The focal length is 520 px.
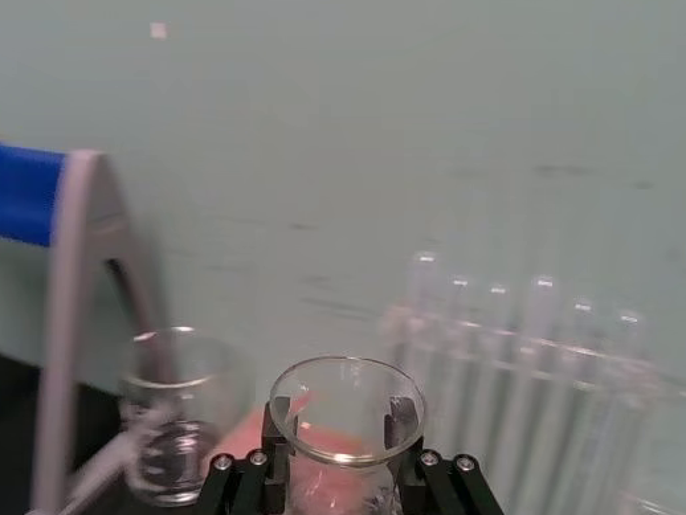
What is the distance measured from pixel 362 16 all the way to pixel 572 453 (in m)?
0.340

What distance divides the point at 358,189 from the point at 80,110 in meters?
0.269

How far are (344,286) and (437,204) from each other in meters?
0.099

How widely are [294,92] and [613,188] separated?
0.221m

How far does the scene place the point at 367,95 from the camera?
0.360m

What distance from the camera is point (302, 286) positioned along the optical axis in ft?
1.393

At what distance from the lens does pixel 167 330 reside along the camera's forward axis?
17.46 inches

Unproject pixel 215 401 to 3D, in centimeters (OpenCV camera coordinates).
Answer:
(-9.9, 11.2, 39.9)

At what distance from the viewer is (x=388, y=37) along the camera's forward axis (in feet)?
1.128

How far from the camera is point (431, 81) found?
13.47 inches

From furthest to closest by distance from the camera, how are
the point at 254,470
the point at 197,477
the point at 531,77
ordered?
the point at 197,477 > the point at 531,77 > the point at 254,470

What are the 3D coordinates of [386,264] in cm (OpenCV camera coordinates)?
(3.2, 0.5, 39.3)

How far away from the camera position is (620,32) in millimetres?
299

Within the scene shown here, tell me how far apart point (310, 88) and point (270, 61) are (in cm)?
3.7

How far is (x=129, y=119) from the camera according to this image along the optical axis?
43.6 centimetres

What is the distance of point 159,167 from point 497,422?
1.125 ft

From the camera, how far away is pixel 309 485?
5.51 inches

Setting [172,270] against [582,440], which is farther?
[172,270]

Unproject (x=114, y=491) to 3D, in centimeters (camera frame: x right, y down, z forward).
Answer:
(-18.6, 19.1, 41.5)

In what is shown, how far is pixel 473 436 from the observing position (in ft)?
1.336

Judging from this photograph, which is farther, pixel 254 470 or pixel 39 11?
pixel 39 11

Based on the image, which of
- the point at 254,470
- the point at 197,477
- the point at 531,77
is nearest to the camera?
the point at 254,470

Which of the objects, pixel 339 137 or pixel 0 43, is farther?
pixel 0 43
